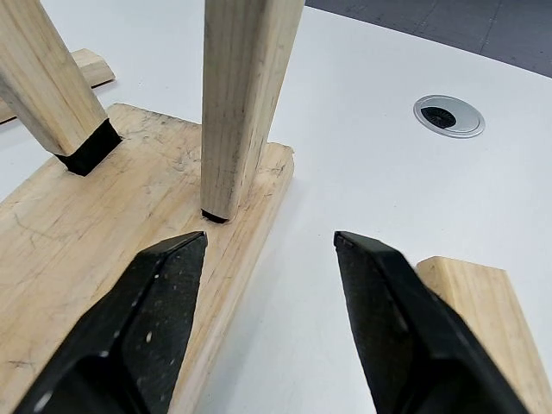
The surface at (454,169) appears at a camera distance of 20 cm.
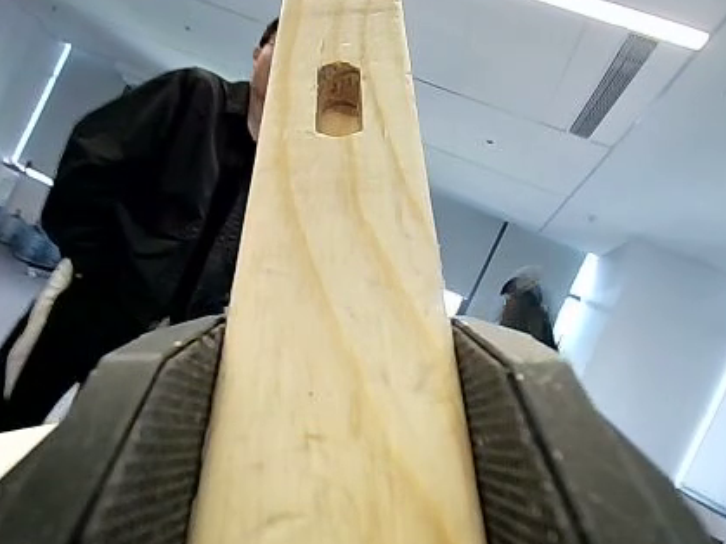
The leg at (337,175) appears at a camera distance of 11 cm.
